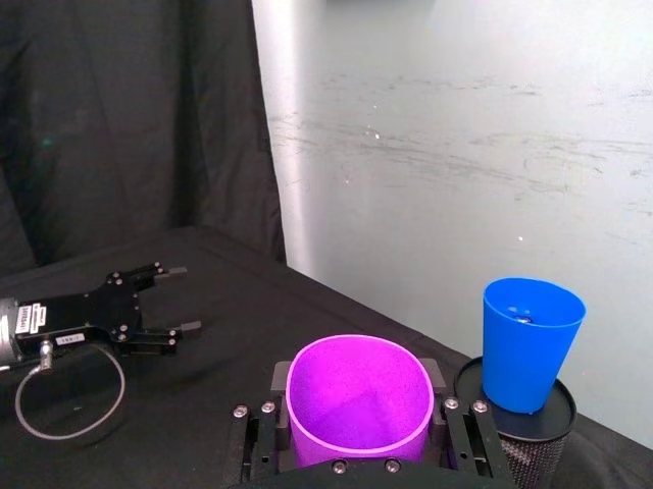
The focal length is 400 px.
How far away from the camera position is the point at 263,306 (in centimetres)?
59.4

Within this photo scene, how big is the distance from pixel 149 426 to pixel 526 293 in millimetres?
369

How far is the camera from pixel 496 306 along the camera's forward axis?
0.977 feet

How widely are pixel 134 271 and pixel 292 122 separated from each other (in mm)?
693

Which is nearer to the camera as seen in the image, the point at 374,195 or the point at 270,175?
the point at 374,195

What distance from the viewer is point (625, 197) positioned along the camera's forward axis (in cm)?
56.4

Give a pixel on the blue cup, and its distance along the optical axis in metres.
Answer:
[529,342], 0.251 metres

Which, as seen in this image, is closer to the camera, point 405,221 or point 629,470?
point 629,470

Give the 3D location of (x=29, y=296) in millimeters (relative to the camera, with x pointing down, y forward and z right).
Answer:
(83, 635, -473)

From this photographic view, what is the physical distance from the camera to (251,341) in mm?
518

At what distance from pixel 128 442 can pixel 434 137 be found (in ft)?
2.183

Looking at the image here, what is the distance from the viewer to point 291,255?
1.211 metres

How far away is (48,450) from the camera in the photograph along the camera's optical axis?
1.223ft

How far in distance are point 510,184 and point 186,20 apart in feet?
2.312

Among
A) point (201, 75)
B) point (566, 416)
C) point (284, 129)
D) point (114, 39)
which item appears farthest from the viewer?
point (284, 129)

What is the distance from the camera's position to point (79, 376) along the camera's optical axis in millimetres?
460

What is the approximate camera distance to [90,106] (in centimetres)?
73.6

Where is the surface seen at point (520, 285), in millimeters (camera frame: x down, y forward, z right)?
(30, 299, 146)
